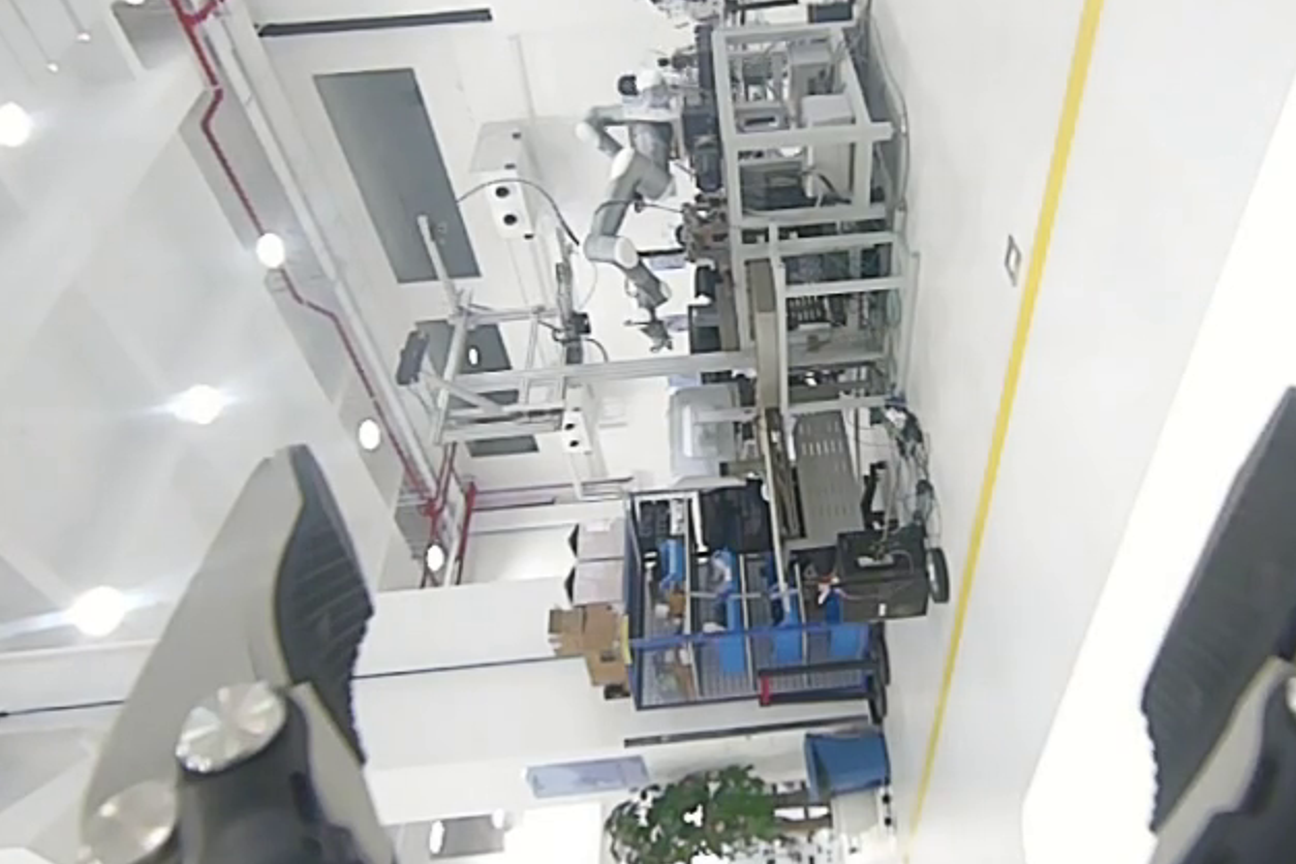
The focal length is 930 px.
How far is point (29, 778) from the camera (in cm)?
492.6
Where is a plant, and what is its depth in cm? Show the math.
Position in the image: (718, 809)
Endpoints: (611, 846), (774, 791)
Size in pixels = sqrt((774 - 611)^2 + (846 - 791)^2) = 172 px
Actual size: about 111.1 cm
Depth = focal length * actual size / size in pixels = 930 * 111.1 / 172 = 600.7 cm
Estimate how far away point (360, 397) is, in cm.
751.9
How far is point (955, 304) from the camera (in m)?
3.468
